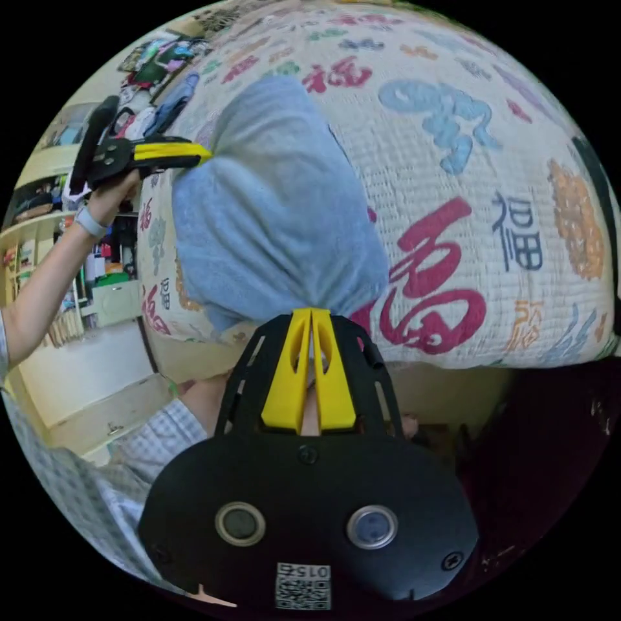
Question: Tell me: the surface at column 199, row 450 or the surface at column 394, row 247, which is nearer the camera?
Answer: the surface at column 199, row 450

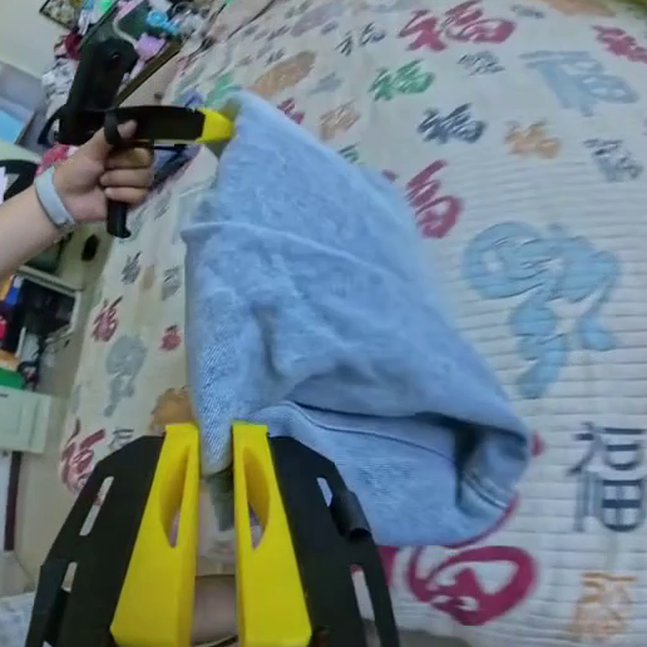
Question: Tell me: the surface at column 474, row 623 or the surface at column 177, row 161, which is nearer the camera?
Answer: the surface at column 474, row 623

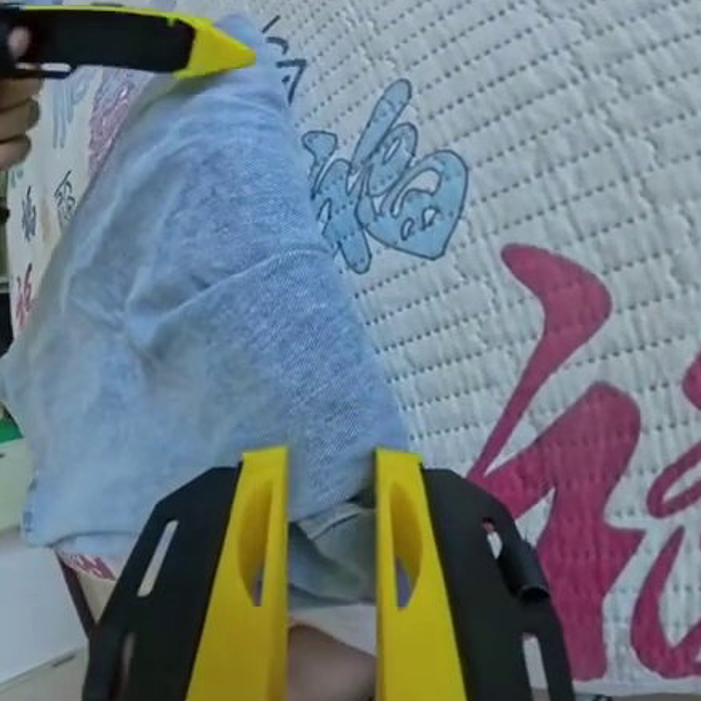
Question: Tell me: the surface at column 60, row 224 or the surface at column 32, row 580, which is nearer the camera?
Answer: the surface at column 60, row 224

